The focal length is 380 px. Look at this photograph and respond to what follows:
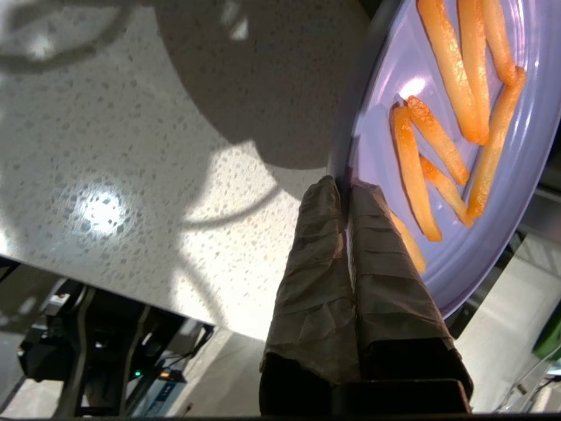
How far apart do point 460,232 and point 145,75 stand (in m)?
0.198

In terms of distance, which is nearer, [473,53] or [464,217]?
[473,53]

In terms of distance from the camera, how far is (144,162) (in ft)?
0.660

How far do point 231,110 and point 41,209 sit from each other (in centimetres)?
10.6

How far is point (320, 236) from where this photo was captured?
0.104 metres

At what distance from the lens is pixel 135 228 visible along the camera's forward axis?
21.2cm

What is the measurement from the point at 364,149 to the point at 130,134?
0.115 metres

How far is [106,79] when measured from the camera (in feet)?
0.582

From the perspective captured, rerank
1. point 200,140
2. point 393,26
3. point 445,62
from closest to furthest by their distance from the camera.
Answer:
point 393,26 → point 445,62 → point 200,140

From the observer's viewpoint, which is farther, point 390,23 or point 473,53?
point 473,53

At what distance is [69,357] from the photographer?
889 millimetres

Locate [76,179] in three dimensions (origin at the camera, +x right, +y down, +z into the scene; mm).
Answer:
(-95, -15, 186)

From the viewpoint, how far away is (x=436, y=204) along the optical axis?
0.203 meters

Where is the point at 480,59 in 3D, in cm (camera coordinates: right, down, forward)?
(9.3, -7.0, 17.1)

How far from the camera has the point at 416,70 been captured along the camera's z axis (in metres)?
0.158

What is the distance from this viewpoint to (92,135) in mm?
183

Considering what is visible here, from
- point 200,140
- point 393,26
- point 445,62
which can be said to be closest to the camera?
point 393,26

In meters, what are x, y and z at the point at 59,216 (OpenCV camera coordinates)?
(-0.104, 0.003, 0.188)

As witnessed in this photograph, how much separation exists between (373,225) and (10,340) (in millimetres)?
912

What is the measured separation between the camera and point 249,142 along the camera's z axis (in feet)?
0.765

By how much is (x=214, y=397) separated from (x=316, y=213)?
5.062 ft

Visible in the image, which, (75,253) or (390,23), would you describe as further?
(75,253)

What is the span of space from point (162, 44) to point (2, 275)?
0.779 m
